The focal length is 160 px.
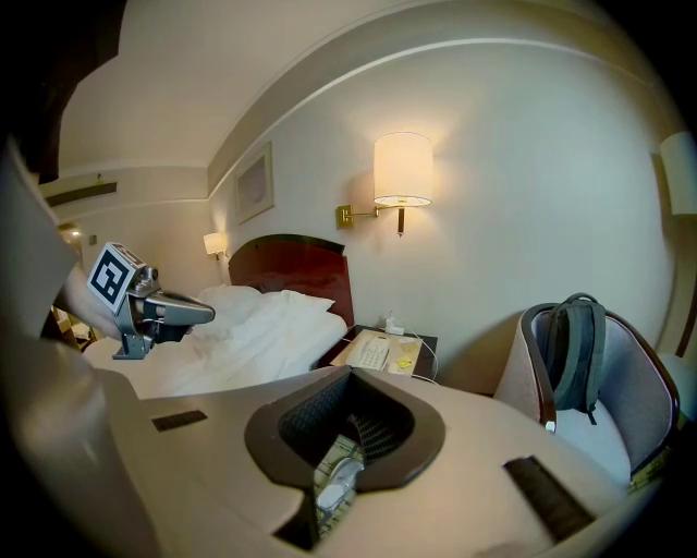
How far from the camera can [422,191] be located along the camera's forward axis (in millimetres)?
541

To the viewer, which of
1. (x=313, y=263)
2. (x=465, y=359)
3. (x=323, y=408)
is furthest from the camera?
(x=313, y=263)

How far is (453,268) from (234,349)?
1068mm

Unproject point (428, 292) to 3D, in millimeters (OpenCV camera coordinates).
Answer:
(420, 55, 804)

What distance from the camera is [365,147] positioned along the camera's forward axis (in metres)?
0.77

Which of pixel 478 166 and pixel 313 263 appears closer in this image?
pixel 478 166

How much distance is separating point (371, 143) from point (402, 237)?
558 mm

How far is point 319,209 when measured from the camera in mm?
1038

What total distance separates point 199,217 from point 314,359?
10.636 ft

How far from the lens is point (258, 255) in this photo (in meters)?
1.56

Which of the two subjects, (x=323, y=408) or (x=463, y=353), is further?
(x=463, y=353)

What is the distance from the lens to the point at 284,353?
0.67m

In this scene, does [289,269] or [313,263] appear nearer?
[313,263]

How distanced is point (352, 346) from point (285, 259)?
89.3 cm

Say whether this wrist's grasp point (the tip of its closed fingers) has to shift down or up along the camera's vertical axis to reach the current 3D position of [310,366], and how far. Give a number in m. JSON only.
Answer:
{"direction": "down", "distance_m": 0.368}

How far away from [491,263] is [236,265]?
2.53 meters

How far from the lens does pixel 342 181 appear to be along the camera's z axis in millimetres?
900

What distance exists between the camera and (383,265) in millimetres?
901

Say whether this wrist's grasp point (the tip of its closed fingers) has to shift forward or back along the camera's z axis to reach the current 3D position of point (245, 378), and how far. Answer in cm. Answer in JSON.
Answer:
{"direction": "forward", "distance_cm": 39.6}

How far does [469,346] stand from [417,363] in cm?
36.2

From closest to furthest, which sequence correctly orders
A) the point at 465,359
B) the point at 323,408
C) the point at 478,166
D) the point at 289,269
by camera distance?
the point at 323,408
the point at 478,166
the point at 465,359
the point at 289,269

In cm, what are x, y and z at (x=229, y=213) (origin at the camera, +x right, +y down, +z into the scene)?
(-159.2, -92.7, 183.7)

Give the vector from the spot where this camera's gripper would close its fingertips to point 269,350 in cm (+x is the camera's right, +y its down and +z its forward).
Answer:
(-32.8, 24.0, 53.1)

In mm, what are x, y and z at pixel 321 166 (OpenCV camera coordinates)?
(-171, -762, 946)

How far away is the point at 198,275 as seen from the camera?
7.441 ft

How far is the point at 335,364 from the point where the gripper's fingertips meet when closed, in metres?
0.70

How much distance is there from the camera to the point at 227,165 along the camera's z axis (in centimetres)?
168.8
